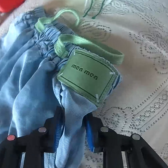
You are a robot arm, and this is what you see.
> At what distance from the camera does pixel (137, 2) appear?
170 mm
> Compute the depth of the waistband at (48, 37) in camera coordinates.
143 mm
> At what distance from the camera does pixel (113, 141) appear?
67 mm
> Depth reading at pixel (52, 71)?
128 mm
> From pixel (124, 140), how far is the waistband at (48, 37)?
161 mm
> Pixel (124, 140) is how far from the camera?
70 mm
